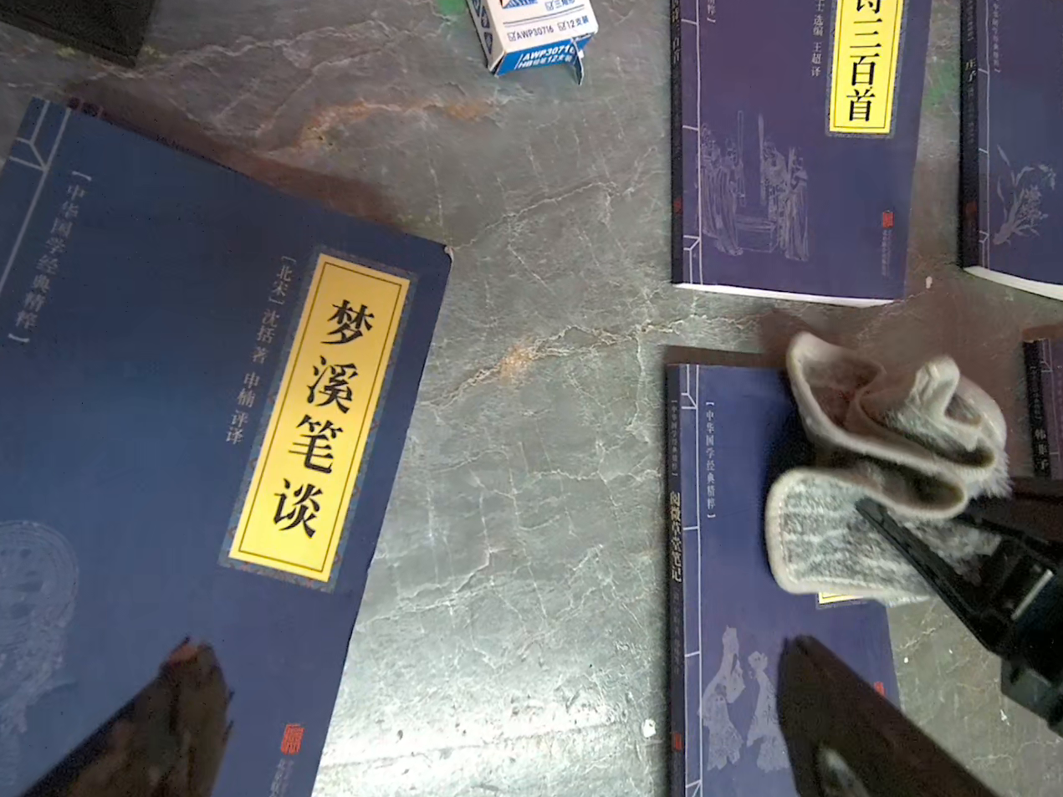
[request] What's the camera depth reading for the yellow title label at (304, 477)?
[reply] approx. 175 millimeters
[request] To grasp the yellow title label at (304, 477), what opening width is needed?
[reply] approx. 30 millimeters
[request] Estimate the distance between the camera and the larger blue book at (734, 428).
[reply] approx. 264 millimeters
